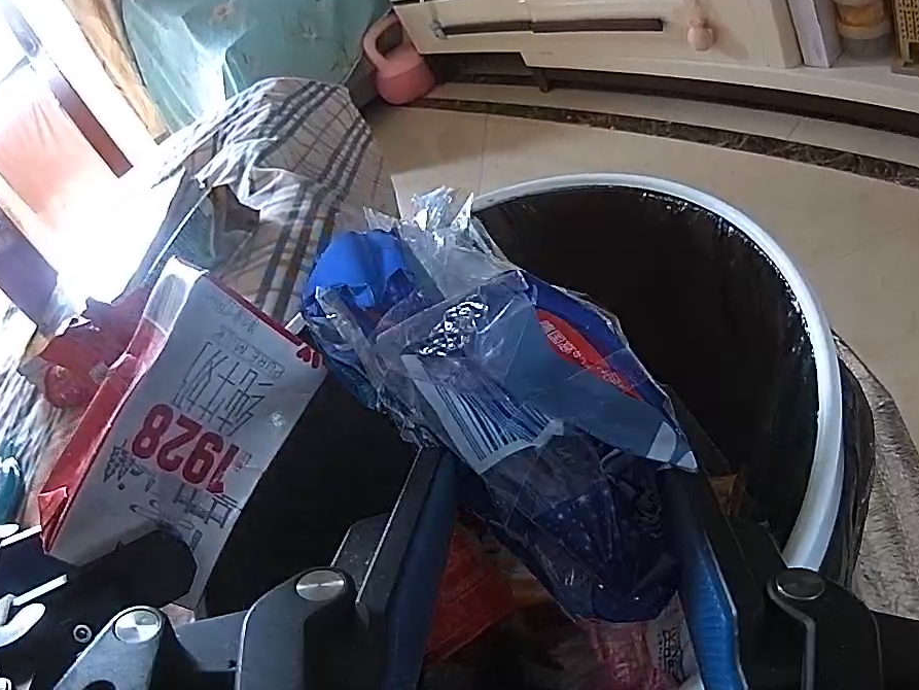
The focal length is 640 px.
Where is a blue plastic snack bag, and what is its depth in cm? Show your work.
Position in the image: (490, 364)
Edge pixels: (462, 458), (610, 316)
Apparent span = sqrt((610 - 462)^2 + (458 - 316)^2) = 205 px
True span ≈ 3.8 cm
Depth = focal length * true span / apparent span = 640 * 3.8 / 205 = 11.9 cm
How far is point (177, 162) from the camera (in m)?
0.565
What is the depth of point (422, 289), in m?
0.119
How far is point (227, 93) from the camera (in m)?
1.490
